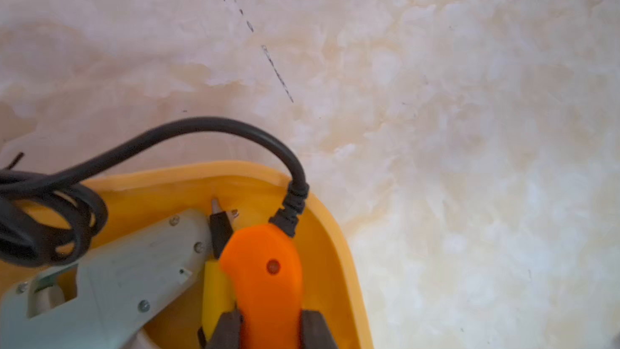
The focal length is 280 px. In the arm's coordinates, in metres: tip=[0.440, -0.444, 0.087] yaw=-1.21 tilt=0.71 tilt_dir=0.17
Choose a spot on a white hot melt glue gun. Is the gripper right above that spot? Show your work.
White hot melt glue gun: at (72, 328)
Where the gripper would land: (269, 327)
Offset right in the image ≈ -0.076 m
Offset up in the image ≈ -0.007 m
Image right, in the arm's axes = (cos(yaw), sin(yaw)) = (cos(-1.21), sin(-1.21)) = (0.353, -0.936)
Image up, in the arm's axes = (-sin(yaw), cos(yaw)) = (0.936, 0.353)
Move = offset right × image right + offset up × image up = -0.076 × (0.353, -0.936) + (-0.007) × (0.936, 0.353) = (-0.033, 0.069) m
Target = tip + move = (0.440, -0.444) + (-0.033, 0.069) = (0.407, -0.375) m
Distance to move = √((-0.033)² + 0.069²) = 0.076 m
Lined up (within 0.02 m)? 0.076 ≥ 0.02, so no
